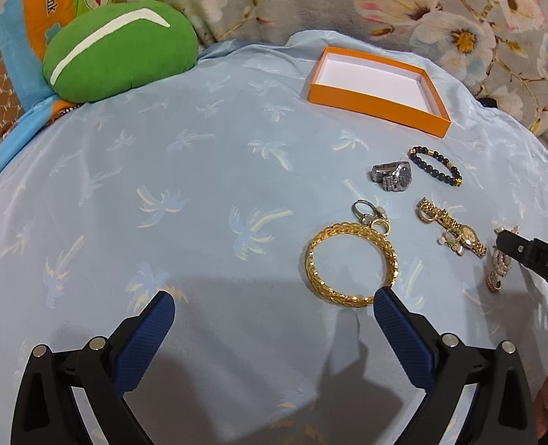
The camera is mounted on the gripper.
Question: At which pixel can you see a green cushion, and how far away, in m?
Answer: (121, 51), 0.304 m

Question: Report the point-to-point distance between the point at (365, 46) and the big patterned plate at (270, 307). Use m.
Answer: can't see any big patterned plate

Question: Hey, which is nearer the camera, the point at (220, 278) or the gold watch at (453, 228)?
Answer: the point at (220, 278)

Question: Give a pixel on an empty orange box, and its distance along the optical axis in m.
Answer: (375, 98), 0.270 m

